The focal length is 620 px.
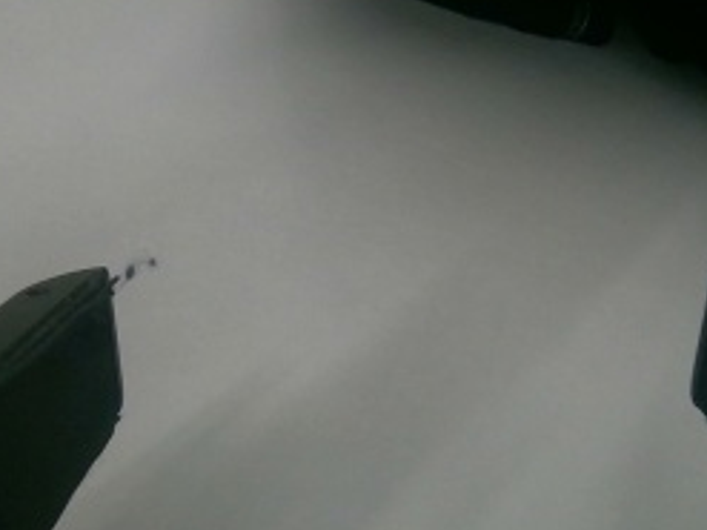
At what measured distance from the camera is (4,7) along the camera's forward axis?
19.4 cm

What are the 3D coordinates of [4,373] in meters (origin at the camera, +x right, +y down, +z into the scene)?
(-0.036, 0.011, 0.063)

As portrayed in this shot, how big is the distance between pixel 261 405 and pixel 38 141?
0.314ft

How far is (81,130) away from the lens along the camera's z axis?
0.555ft

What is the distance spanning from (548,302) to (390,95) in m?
0.087

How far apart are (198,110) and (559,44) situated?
15.5 cm

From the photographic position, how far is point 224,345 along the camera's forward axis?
0.458ft

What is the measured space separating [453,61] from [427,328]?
0.392 feet

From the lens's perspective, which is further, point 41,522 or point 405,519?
point 405,519

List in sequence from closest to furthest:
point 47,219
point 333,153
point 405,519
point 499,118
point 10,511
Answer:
point 10,511 < point 405,519 < point 47,219 < point 333,153 < point 499,118

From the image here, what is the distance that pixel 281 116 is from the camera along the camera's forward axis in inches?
7.50

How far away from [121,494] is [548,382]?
0.099m

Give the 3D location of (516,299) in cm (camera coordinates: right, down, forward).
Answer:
(4.3, 0.9, 16.7)

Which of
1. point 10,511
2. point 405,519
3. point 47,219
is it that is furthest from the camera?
point 47,219

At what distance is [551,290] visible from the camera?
171 mm

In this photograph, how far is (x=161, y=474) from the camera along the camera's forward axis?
0.394 feet

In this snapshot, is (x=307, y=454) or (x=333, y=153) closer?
(x=307, y=454)

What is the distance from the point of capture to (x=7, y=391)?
0.063 meters

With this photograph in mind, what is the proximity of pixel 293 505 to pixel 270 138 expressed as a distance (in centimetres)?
10.5

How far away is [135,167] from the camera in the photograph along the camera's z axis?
0.165m

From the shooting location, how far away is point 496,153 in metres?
0.202

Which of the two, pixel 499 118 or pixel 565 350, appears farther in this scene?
pixel 499 118

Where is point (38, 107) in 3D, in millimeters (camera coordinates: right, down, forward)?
(-89, -44, 171)
